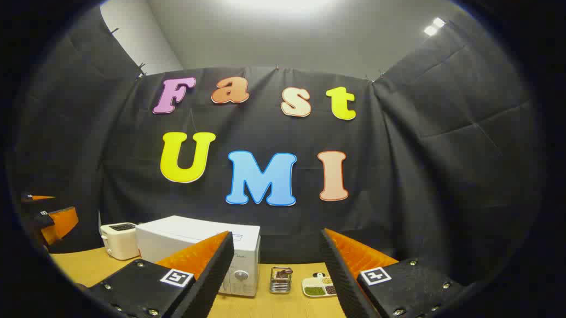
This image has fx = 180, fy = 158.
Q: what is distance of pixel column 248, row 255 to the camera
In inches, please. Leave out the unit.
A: 16
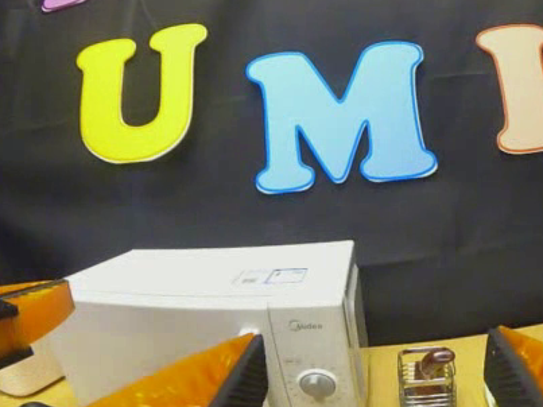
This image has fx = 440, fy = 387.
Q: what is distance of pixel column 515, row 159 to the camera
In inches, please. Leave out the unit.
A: 29
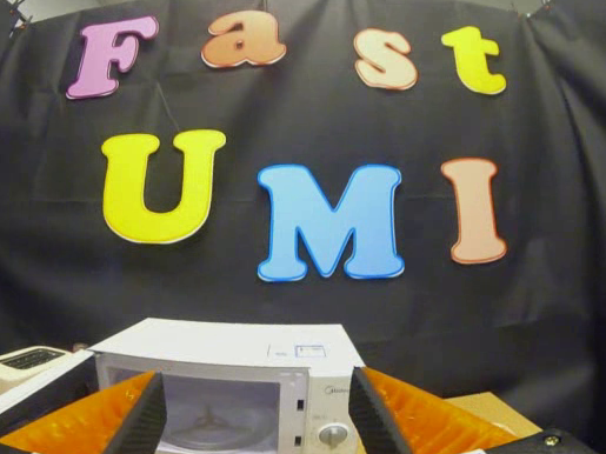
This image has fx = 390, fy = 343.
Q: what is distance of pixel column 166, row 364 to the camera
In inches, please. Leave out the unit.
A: 19
